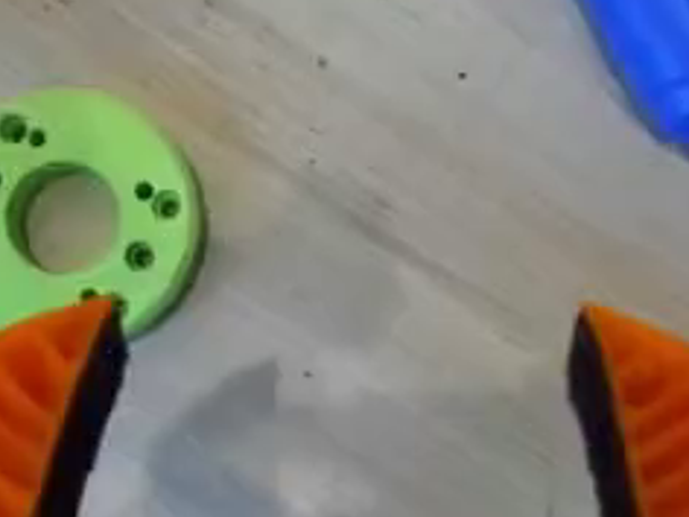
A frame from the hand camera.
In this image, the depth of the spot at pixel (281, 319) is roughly 37.4 cm.
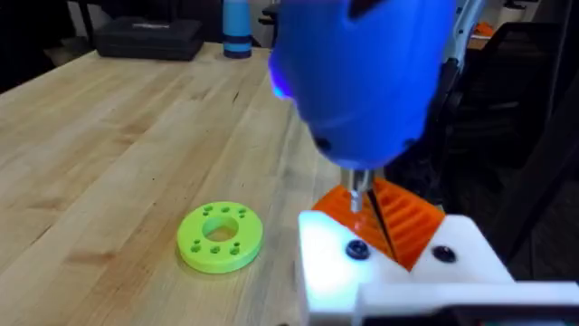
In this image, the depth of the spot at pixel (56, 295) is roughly 29.6 cm.
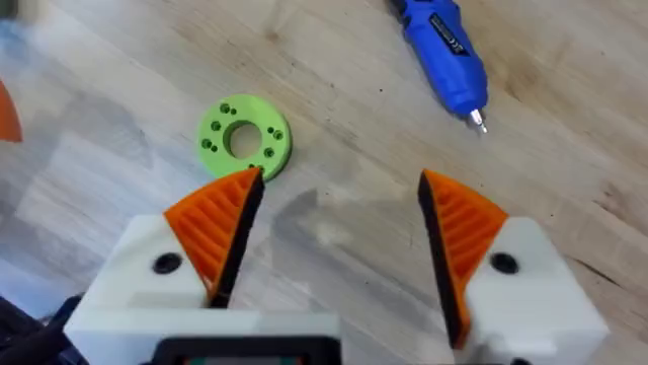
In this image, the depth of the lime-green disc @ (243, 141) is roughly 37.1 cm.
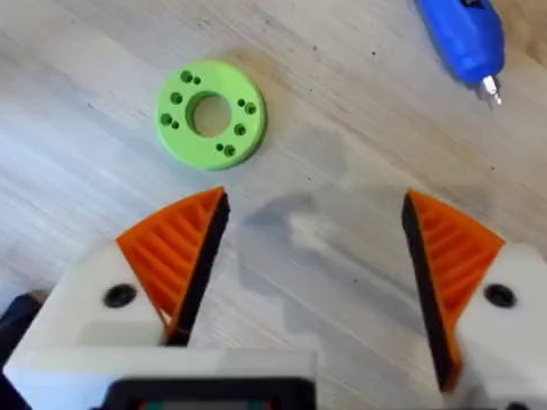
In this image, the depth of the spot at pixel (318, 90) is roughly 35.4 cm.
